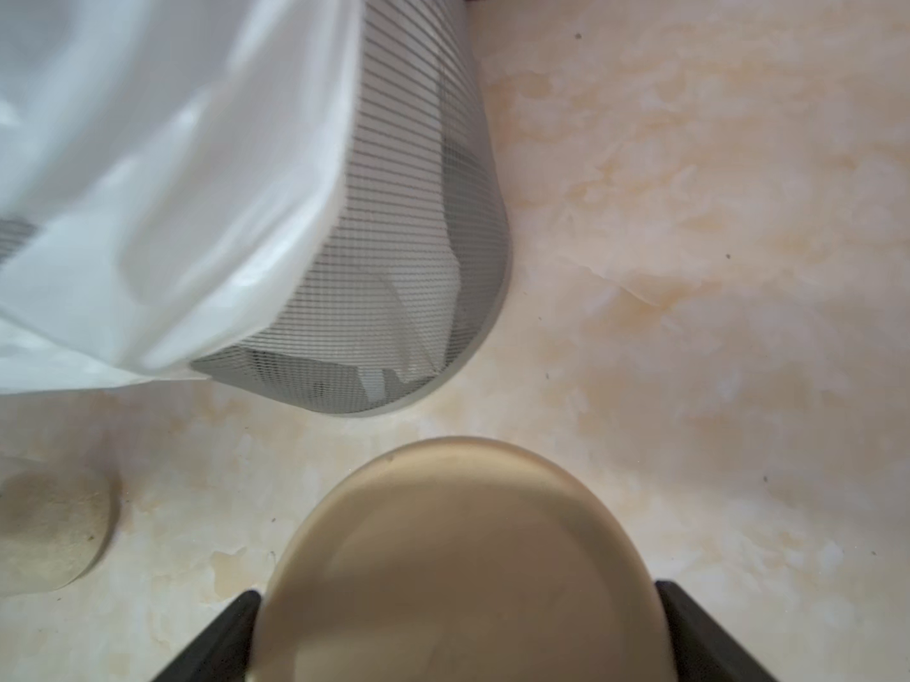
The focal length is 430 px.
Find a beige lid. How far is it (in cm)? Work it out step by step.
Position in the image: (461, 633)
Endpoints: (264, 601), (659, 601)
Span in the image = 659 - 264 = 395 px
Physical span: about 7.6 cm
Depth = focal length * physical span / span in the image = 430 * 7.6 / 395 = 8.3 cm
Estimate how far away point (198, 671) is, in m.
0.072
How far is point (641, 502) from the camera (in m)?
0.231
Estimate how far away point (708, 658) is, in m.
0.073
